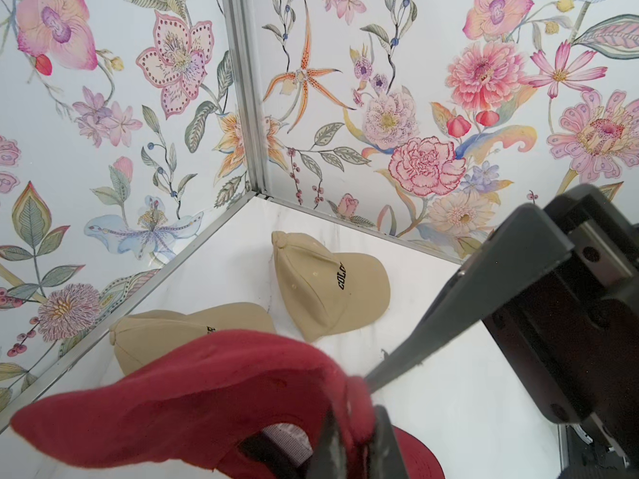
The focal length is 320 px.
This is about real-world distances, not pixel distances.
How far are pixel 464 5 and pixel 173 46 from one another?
491 millimetres

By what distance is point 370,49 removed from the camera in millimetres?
598

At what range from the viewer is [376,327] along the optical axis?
1.864ft

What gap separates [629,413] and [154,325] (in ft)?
1.56

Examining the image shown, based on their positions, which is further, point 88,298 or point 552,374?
point 88,298

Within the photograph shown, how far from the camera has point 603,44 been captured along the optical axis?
433 mm

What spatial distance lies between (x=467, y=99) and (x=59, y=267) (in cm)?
71.3

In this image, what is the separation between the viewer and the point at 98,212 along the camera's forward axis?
1.869 ft

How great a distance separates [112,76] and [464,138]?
594 millimetres

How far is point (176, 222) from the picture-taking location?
72.5cm

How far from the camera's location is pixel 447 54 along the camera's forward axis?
0.54 m

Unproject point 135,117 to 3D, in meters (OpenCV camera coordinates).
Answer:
(-0.299, -0.188, 0.578)

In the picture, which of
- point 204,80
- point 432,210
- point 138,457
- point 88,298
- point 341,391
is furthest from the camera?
point 432,210

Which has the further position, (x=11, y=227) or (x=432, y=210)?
(x=432, y=210)

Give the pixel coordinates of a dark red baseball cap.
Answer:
(203, 391)

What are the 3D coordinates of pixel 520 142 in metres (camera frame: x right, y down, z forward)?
(0.373, -0.169, 0.558)

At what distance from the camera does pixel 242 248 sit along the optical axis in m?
0.71

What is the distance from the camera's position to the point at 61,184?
51.1 cm
